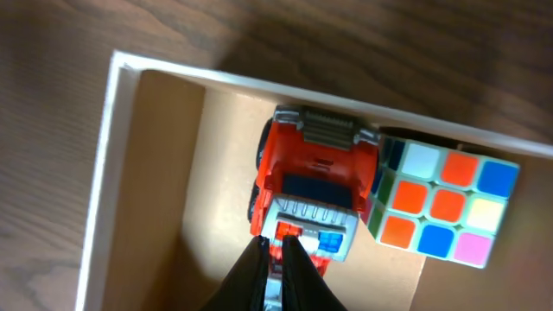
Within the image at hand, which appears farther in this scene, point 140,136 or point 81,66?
point 81,66

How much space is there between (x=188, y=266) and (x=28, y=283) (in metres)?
0.137

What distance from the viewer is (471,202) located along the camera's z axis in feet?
0.455

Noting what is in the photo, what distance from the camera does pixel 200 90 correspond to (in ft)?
0.615

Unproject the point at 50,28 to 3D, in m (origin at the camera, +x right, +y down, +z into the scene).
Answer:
(-0.160, -0.090, 0.199)

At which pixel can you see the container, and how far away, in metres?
(100, 190), 0.105 metres

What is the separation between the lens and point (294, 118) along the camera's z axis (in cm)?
13.0

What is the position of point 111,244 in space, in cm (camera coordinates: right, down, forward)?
(-6.9, 3.9, 11.8)

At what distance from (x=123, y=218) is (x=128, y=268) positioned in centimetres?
3.4

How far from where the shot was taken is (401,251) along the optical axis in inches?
7.98

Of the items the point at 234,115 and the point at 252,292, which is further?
the point at 234,115

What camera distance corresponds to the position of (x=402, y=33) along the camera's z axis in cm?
18.6

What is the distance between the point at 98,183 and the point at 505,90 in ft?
0.794

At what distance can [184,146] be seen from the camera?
0.590ft

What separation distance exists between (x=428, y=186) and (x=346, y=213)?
0.051m

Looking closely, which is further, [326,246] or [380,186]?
[380,186]

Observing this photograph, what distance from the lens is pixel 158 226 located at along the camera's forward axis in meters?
0.168

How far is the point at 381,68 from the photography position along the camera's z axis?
18.9 cm

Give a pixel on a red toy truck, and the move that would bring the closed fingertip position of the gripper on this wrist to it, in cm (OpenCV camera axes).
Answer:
(316,186), offset (1.9, -2.1, 3.0)
